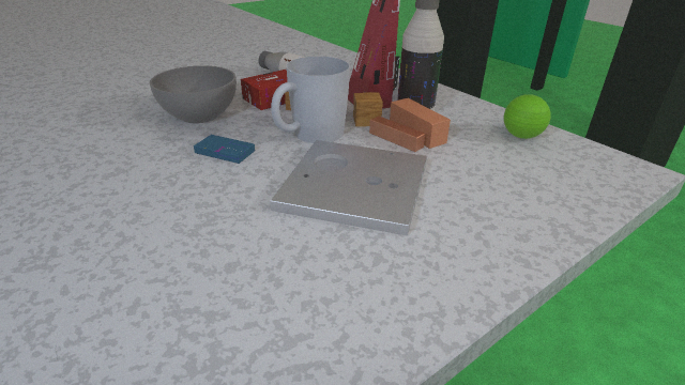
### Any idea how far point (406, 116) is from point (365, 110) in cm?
5.7 cm.

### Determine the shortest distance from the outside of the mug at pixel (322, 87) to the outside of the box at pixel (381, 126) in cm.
3.2 cm.

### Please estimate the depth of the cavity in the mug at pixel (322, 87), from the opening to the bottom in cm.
8.2 cm.

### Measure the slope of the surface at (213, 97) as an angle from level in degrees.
82°.

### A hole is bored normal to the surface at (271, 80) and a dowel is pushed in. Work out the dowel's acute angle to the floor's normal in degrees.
1°.

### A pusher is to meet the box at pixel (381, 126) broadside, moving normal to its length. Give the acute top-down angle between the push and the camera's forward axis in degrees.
44°.

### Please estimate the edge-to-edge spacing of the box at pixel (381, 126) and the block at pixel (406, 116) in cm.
0.4 cm.

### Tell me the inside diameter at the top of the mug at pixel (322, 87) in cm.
7.6 cm.

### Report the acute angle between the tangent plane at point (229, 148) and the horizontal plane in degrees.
2°.

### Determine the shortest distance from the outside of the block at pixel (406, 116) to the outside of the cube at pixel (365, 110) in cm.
1.2 cm.

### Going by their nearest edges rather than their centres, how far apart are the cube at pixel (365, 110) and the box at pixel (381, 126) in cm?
1.0 cm.

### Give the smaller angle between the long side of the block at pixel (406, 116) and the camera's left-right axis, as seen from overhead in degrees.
58°.

